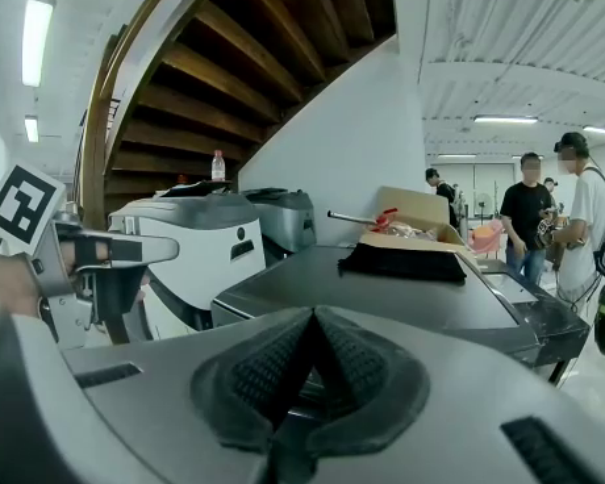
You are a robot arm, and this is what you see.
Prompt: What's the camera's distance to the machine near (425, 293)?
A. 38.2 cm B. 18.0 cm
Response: A

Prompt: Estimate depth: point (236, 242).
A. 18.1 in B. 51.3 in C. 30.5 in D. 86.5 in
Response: C

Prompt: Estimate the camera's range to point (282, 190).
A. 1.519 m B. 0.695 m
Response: A

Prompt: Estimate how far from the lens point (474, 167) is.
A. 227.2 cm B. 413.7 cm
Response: B

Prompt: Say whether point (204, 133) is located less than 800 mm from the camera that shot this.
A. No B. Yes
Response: A

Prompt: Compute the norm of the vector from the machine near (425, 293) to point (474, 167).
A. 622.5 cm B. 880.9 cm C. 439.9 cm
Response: A

